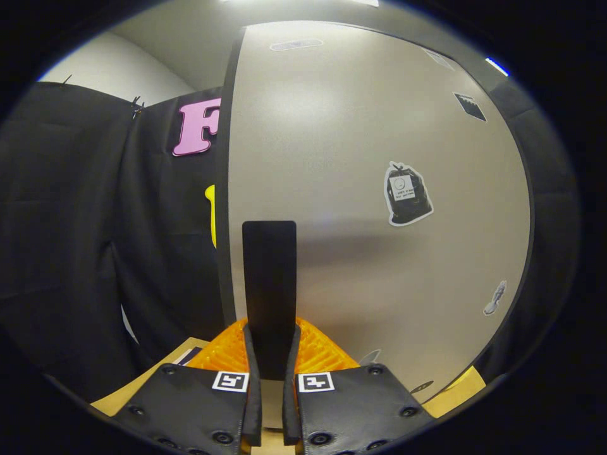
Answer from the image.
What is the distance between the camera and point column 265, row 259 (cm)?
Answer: The depth of point column 265, row 259 is 11.3cm.
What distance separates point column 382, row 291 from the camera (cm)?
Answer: The range from the camera to point column 382, row 291 is 14.9cm.
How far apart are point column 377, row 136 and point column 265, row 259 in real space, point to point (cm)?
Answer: As the crow flies, point column 377, row 136 to point column 265, row 259 is 13.8cm.
